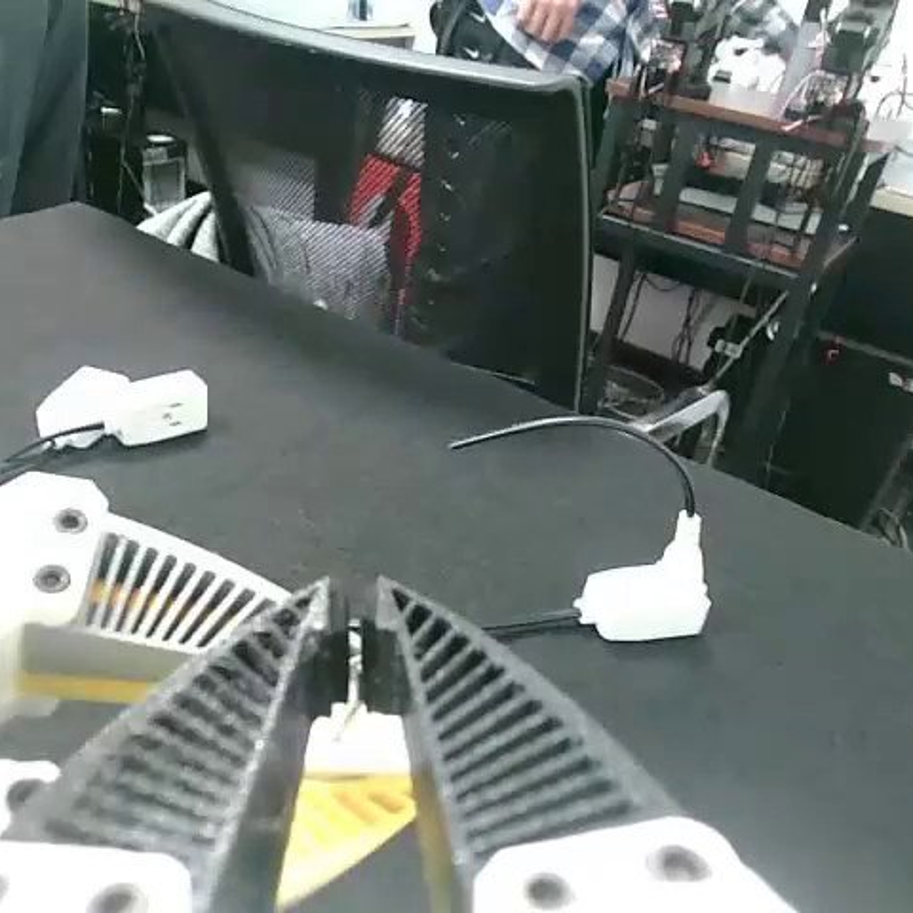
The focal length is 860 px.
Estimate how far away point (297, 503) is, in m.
0.43
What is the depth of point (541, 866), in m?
0.07
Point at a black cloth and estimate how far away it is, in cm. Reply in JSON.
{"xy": [841, 718], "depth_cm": 35.1}
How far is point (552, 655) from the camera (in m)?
0.37
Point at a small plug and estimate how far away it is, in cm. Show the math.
Pixel: (659, 600)
Opposite edges: (584, 585), (703, 572)
Apparent span = sqrt((703 - 584)^2 + (585 - 572)^2) = 120 px
True span: about 5.3 cm
Depth = focal length * true span / apparent span = 860 * 5.3 / 120 = 38.0 cm
